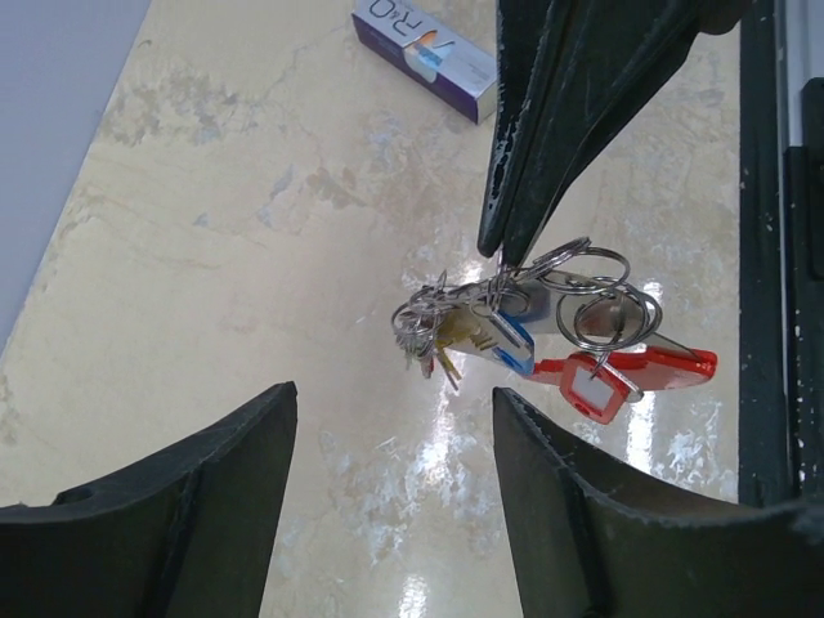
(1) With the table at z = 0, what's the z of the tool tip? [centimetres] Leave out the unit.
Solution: 29.1
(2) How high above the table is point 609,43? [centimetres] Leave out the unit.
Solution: 35.7
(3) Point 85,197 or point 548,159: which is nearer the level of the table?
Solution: point 85,197
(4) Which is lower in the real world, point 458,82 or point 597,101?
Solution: point 458,82
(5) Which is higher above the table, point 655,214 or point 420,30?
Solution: point 420,30
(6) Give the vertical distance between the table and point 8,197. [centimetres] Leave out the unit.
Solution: 5.4
